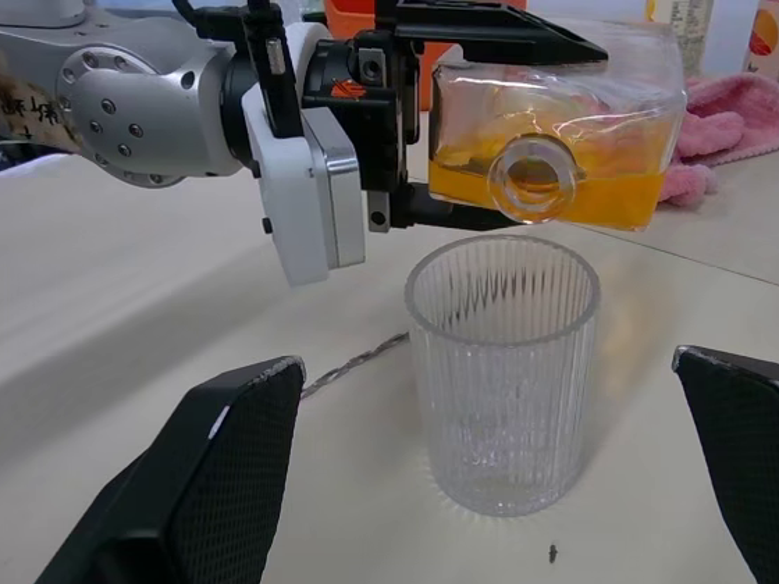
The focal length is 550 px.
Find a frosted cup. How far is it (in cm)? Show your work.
Position in the image: (501, 306)
Edge pixels: (502, 237), (502, 515)
Apparent size = 515 - 237 = 278 px
Physical size ~ 11.3 cm
Depth = focal length * physical size / apparent size = 550 * 11.3 / 278 = 22.4 cm
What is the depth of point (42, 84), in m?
0.205
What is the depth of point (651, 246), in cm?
37.0
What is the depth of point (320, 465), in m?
0.251
